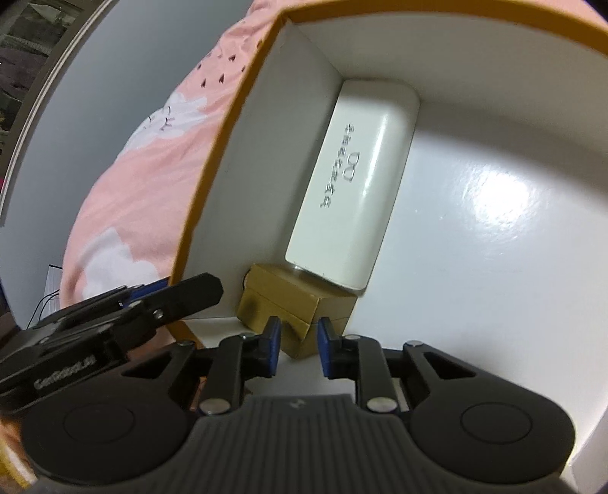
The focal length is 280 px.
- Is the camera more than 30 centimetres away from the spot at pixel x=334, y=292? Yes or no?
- No.
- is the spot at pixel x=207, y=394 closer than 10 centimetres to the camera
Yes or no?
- Yes.
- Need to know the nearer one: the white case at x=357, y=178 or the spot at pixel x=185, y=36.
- The white case at x=357, y=178.
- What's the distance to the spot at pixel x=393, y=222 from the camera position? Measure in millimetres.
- 188 millimetres.
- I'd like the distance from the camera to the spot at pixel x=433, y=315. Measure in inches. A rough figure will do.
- 7 inches.
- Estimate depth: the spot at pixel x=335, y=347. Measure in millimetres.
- 99 millimetres.
